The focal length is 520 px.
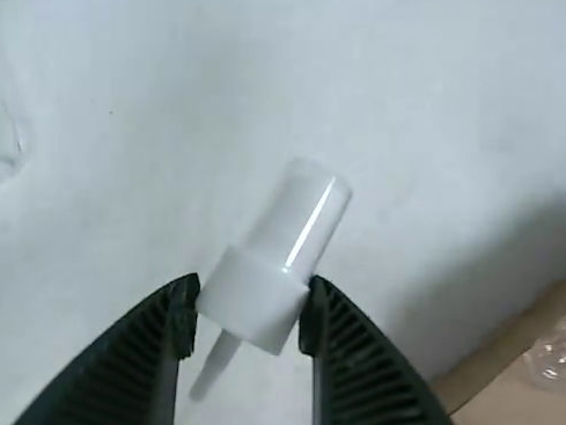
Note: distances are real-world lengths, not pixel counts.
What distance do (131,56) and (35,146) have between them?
66 millimetres

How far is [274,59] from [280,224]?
157 mm

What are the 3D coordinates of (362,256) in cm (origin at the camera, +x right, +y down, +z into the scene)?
(3.9, 2.2, 25.6)

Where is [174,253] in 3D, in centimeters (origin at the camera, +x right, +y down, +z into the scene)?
(-5.3, 2.0, 25.2)

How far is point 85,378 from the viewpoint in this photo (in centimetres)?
9.3

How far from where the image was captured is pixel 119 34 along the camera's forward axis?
0.27 m

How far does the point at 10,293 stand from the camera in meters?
0.24

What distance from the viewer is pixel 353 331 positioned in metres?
0.11

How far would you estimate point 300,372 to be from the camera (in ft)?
0.80

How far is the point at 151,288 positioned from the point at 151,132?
0.08m

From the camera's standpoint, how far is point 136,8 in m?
0.27

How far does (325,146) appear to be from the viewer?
0.867 feet

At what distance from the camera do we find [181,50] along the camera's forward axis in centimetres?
26.8

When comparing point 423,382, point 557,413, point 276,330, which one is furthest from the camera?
point 557,413

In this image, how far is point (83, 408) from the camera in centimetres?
8.6

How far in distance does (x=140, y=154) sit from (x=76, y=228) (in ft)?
0.16

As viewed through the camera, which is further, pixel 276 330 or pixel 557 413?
pixel 557 413

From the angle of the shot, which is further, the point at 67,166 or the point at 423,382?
the point at 67,166

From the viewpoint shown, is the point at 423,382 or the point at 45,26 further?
the point at 45,26

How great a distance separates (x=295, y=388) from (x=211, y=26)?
0.19m

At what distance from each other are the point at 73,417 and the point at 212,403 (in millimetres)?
166

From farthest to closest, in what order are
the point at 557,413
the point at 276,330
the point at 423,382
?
the point at 557,413
the point at 276,330
the point at 423,382

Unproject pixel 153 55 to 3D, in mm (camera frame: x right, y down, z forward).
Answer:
(-66, -80, 267)
